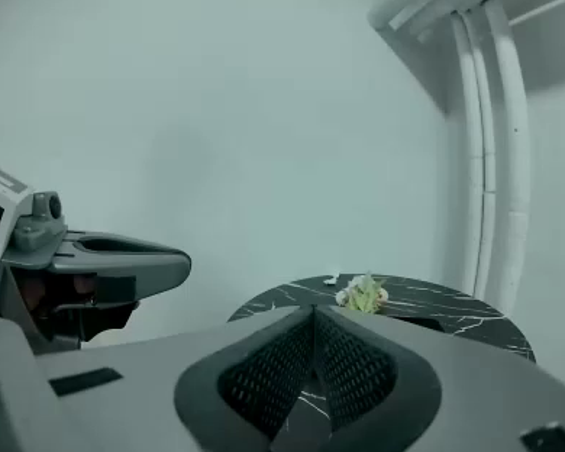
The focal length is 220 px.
Say which is more distant from the camera: the surface at x=487, y=335 or the table at pixel x=464, y=315. Comparing how far the surface at x=487, y=335 and the table at pixel x=464, y=315 are from the camera, the farther is the table at pixel x=464, y=315.
Can you tell how far the surface at x=186, y=229 is from the camera (inches)? Relative to the camera, the surface at x=186, y=229 sits at a depth of 30.1 inches.
How distant is the surface at x=186, y=229 from the surface at x=487, y=335 (inches)? The estimated distance from the surface at x=186, y=229 to the surface at x=487, y=335 is 37.6 inches.
In terms of depth, which comes first from the camera: the surface at x=428, y=131 or the surface at x=186, y=183? Measured from the camera, the closer of the surface at x=428, y=131 and the surface at x=186, y=183 is the surface at x=186, y=183.
